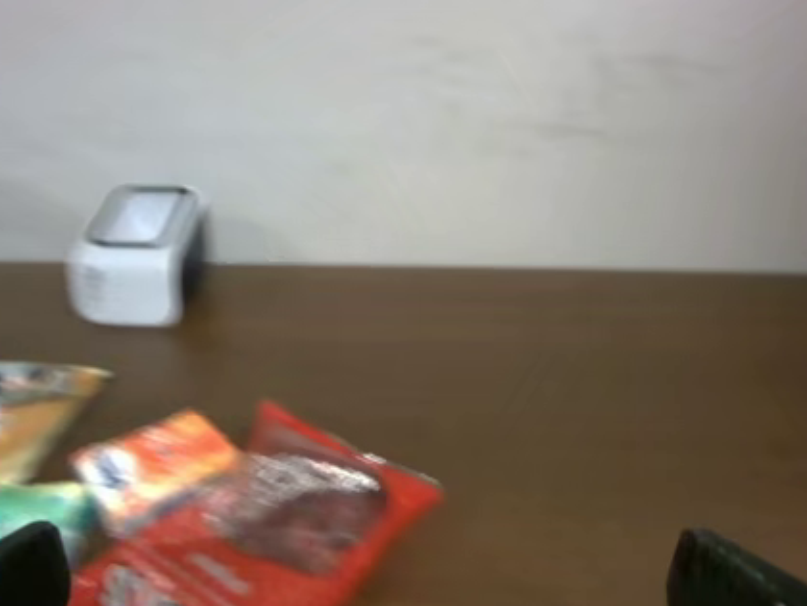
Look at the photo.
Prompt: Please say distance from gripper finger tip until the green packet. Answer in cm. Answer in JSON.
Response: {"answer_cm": 27.7}

